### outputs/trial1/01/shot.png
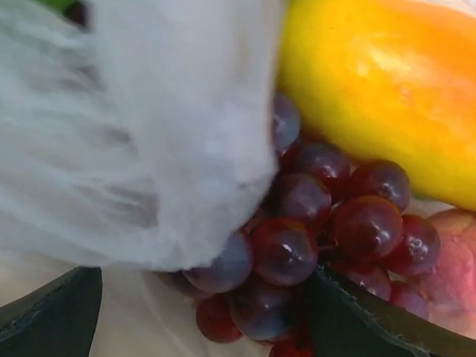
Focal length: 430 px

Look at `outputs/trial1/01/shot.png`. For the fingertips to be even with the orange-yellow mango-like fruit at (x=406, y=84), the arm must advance 4.3 cm.
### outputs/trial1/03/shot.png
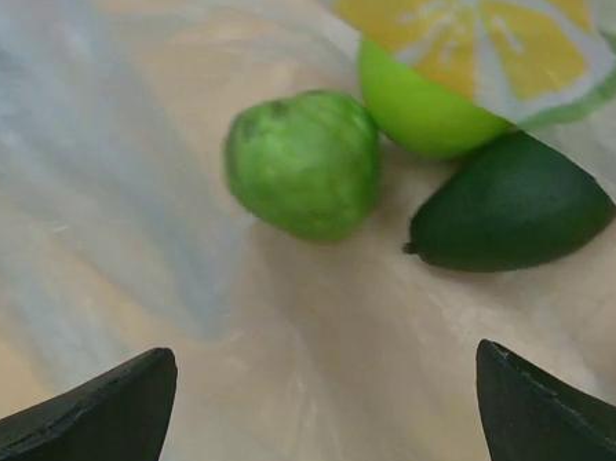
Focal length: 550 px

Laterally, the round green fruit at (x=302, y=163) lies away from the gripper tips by 1.1 cm left.
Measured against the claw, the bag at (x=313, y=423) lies left.
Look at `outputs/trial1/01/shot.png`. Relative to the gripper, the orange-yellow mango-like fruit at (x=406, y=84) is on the right.
